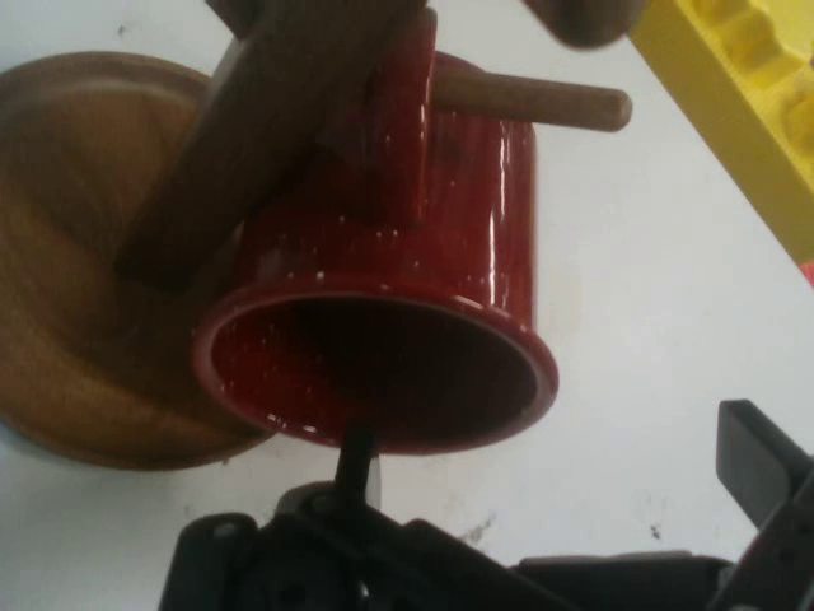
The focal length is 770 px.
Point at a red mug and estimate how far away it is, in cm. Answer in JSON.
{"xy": [377, 311], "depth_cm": 27.8}
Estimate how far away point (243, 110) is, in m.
0.17
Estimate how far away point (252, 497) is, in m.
0.27
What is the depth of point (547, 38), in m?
0.44
